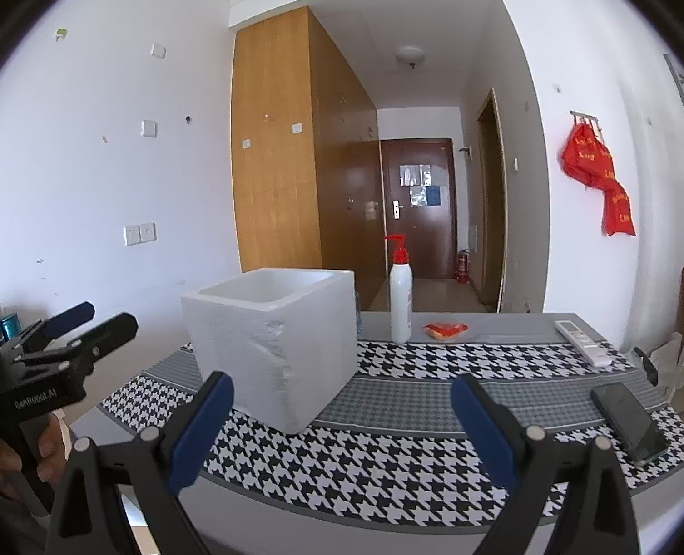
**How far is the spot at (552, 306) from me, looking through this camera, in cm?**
Roughly 118.1 cm

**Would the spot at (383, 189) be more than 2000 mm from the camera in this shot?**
Yes

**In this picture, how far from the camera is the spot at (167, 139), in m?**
Roughly 1.106 m

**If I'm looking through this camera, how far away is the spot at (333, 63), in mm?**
Roughly 1749 mm

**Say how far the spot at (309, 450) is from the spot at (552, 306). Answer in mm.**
Roughly 1487 mm

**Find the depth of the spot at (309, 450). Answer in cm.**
Roughly 26.1 cm

